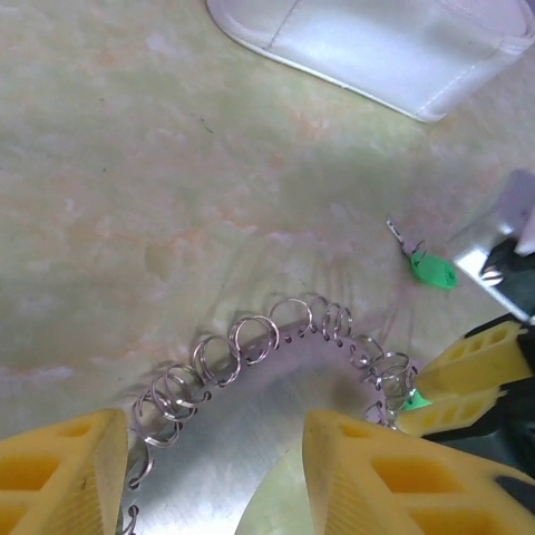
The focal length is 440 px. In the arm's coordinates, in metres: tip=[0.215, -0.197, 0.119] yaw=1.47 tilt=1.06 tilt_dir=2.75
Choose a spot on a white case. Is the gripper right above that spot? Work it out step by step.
White case: pixel (416, 56)
Spot straight below the gripper: (100, 444)
Gap right in the image ≈ 0.188 m
Gap up in the image ≈ 0.277 m
Image right, in the arm's axes = (cos(yaw), sin(yaw)) = (cos(1.47), sin(1.47)) = (0.101, 0.995)
Image up, in the arm's axes = (-sin(yaw), cos(yaw)) = (-0.995, 0.101)
Move = gap right * image right + gap up * image up = 0.188 * (0.101, 0.995) + 0.277 * (-0.995, 0.101) = (-0.257, 0.215) m
New position = tip + move = (0.215, -0.197) + (-0.257, 0.215) = (-0.042, 0.018) m
Length of the move = sqrt((-0.257)^2 + 0.215^2) = 0.335 m
Lined up (within 0.02 m)? 0.335 >= 0.02, so no
